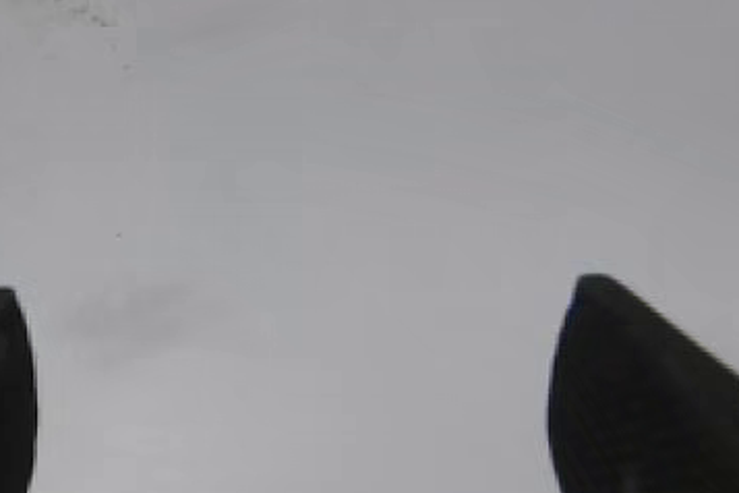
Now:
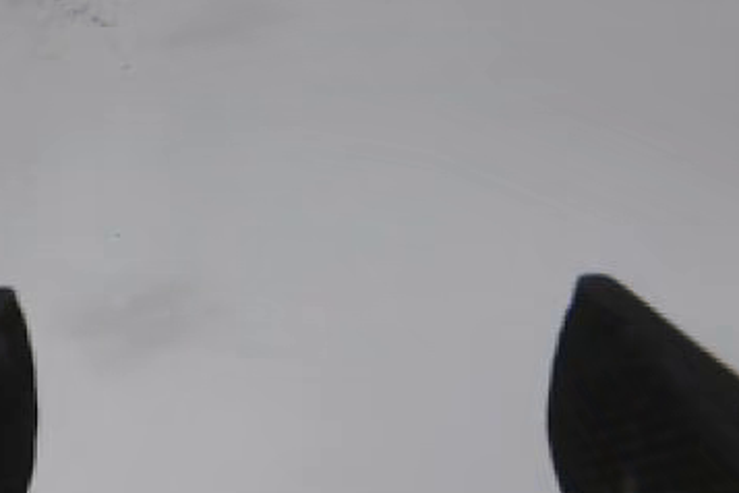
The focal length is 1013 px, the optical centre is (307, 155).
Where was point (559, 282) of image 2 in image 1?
[560, 284]
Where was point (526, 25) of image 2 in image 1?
[526, 26]
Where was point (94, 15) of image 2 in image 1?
[93, 14]
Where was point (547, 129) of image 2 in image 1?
[547, 129]
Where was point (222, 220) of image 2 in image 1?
[222, 220]
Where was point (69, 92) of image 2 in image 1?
[68, 91]
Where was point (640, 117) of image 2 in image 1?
[640, 117]
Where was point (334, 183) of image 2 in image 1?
[333, 183]
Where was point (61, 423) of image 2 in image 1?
[60, 423]
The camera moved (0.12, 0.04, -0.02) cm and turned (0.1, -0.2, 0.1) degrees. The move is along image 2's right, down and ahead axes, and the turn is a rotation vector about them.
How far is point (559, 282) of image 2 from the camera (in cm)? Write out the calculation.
In image 1: (560, 284)
Lens distortion: small
Corrected for the turn = (560, 284) rotated by (-0.1, 0.2, -0.1) degrees = (564, 285)
Disparity in x = 564 − 559 = 5 px, too small to triangulate
Depth ≈ 36.4 cm
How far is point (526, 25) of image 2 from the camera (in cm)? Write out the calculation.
In image 1: (526, 26)
Lens distortion: small
Corrected for the turn = (526, 26) rotated by (-0.1, 0.2, -0.1) degrees = (529, 27)
Disparity in x = 529 − 526 = 3 px, too small to triangulate
Depth ≈ 44.2 cm
